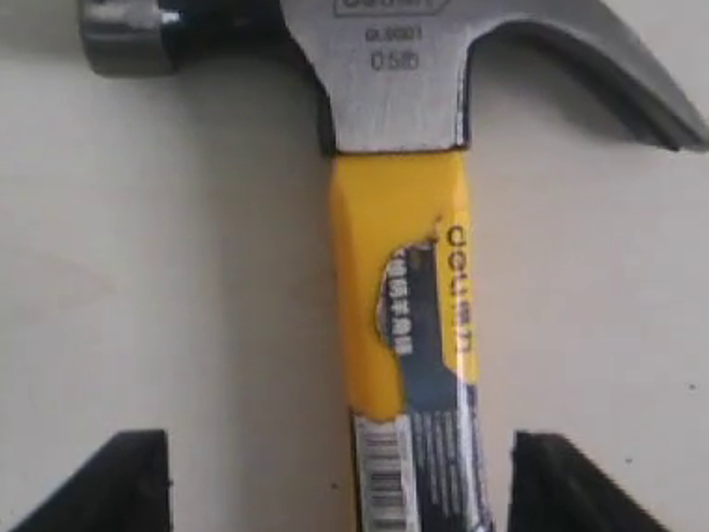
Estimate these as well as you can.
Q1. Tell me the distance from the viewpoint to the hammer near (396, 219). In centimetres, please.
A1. 15.7 cm.

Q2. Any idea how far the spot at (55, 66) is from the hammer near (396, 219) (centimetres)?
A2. 7.1 cm.

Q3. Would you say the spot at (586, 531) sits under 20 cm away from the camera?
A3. Yes.

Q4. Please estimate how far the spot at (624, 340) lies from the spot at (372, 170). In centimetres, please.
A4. 6.6 cm.

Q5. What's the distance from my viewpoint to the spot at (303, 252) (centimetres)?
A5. 17.7 cm.

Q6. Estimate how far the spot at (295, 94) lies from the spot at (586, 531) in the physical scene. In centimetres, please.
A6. 10.7 cm.

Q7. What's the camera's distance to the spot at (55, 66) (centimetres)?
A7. 17.1 cm.

